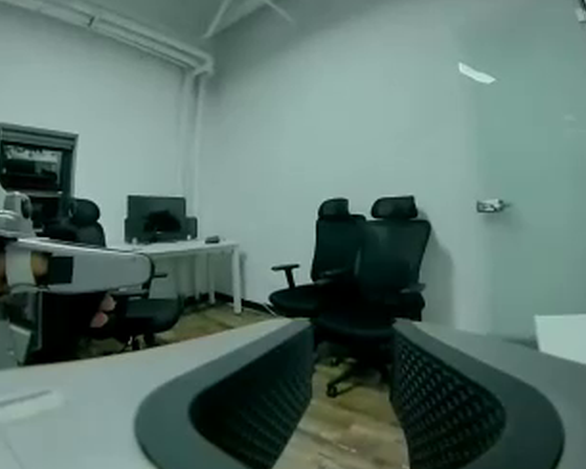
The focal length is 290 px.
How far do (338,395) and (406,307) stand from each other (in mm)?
591

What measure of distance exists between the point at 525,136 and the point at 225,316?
2.843 metres

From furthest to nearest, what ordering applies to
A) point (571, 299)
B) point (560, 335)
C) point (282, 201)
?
point (282, 201) → point (571, 299) → point (560, 335)

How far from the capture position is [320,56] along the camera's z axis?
6.943 feet

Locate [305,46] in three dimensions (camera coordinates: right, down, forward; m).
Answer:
(0.057, -1.633, 2.209)

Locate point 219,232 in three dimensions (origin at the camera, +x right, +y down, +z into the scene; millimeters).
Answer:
(-787, -10, 3141)

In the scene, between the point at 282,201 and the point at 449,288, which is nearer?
the point at 449,288

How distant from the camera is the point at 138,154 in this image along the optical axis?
9.150 ft

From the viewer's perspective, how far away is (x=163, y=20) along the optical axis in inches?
96.42

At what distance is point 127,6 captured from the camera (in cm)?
214.4

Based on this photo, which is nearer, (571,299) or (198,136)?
(571,299)

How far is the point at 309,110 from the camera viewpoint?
2240 mm

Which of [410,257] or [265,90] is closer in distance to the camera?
[410,257]

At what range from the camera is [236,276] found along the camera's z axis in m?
2.927

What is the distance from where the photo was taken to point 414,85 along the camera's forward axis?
1.643 m

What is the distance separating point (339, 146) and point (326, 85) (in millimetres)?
543

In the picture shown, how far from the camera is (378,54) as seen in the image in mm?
1787

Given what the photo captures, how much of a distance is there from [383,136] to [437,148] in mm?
395

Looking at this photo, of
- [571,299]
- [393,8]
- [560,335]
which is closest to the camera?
[560,335]

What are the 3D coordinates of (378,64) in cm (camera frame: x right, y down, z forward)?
(59.2, -123.6, 179.7)

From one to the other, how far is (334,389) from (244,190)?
77.01 inches

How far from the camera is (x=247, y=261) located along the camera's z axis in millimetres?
2870

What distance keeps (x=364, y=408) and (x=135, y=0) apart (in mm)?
3721
